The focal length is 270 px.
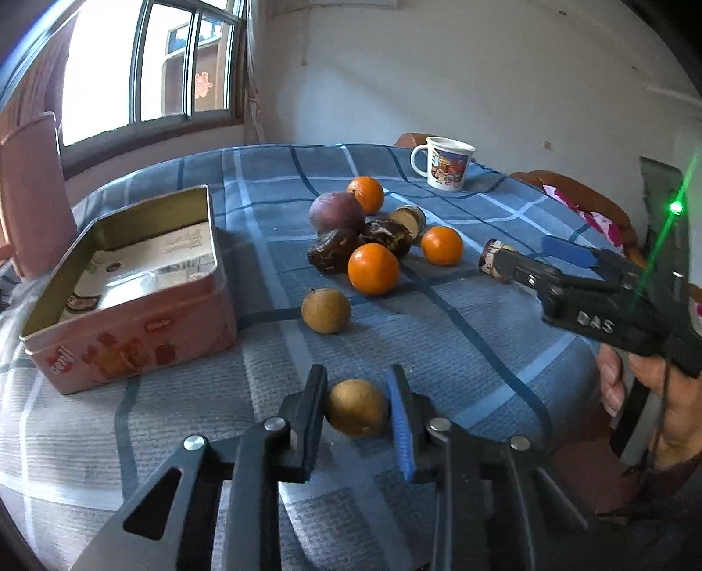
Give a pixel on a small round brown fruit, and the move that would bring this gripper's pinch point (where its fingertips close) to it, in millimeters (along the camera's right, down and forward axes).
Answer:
[358, 409], offset (2, 6, -33)

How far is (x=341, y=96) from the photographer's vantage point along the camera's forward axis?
196.7 centimetres

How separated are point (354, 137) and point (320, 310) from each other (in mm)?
2604

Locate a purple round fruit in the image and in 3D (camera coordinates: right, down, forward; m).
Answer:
(336, 211), at (-0.014, -0.075, 0.213)

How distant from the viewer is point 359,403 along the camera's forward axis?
0.322ft

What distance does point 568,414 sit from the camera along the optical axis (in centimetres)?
11.3

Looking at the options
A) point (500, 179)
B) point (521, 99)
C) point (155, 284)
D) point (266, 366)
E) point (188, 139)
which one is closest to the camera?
point (266, 366)

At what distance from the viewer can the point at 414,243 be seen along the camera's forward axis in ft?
0.851

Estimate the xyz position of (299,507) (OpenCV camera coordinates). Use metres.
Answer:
(-0.021, 0.078, 0.079)

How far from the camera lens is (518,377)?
0.137 metres

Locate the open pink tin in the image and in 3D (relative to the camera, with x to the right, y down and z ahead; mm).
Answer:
(132, 308), at (-105, 2, 96)

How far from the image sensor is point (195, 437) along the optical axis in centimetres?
6.6

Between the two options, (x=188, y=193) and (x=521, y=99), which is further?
(x=521, y=99)

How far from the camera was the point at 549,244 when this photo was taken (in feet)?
0.656

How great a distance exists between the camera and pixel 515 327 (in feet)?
0.568

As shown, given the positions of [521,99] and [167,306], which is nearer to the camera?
[167,306]

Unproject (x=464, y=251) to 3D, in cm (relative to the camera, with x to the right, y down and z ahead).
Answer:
(11.4, -5.2, 25.7)

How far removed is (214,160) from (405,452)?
1.630ft

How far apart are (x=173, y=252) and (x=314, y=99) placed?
2579mm

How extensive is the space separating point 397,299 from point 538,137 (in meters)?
3.041
